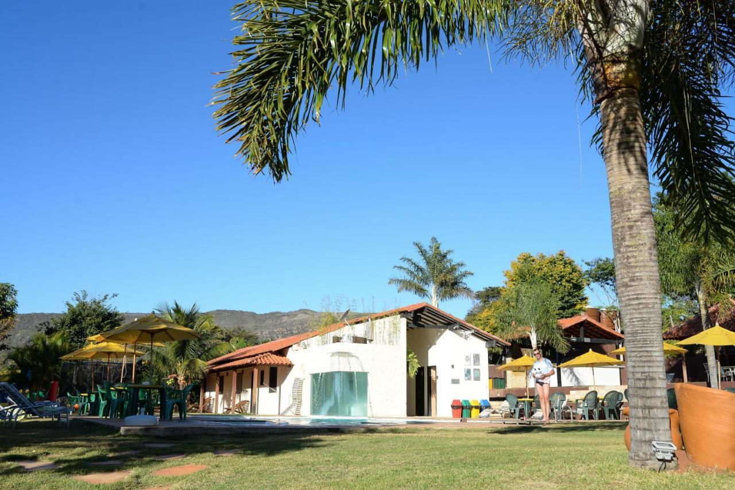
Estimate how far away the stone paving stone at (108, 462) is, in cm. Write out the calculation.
Endpoints: (90, 463), (122, 463)
True span ~ 34.4 cm
Span in the image = 122 - 90 = 32 px
Focal length ~ 600 px
Distance from the camera = focal length * true span / span in the image = 600 * 34.4 / 32 = 645.0 cm
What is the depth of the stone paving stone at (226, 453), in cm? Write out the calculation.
Endpoints: (214, 453), (237, 452)
True span ~ 28.3 cm
Span in the image = sqrt((237 - 214)**2 + (453 - 452)**2) = 23 px
Distance from the camera = focal length * true span / span in the image = 600 * 28.3 / 23 = 738.3 cm
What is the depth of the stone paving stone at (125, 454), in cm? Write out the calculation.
Endpoints: (110, 455), (140, 452)
True span ~ 36.5 cm
Span in the image = sqrt((140 - 110)**2 + (455 - 452)**2) = 30 px
Distance from the camera = focal length * true span / span in the image = 600 * 36.5 / 30 = 730.0 cm
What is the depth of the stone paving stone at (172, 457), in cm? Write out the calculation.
Endpoints: (156, 458), (185, 456)
True span ~ 34.1 cm
Span in the image = sqrt((185 - 156)**2 + (458 - 456)**2) = 29 px
Distance from the camera = focal length * true span / span in the image = 600 * 34.1 / 29 = 705.5 cm
